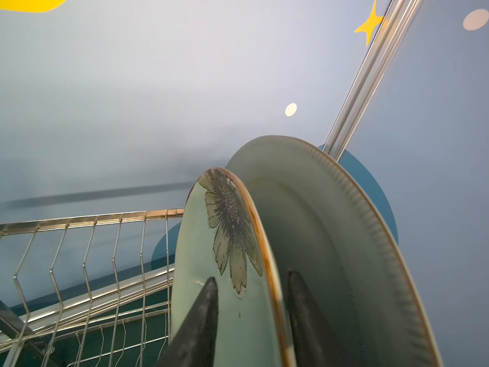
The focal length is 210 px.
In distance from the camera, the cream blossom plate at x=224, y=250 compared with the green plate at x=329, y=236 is farther.
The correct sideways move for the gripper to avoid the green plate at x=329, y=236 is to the left.
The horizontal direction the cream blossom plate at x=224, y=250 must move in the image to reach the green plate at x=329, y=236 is right.
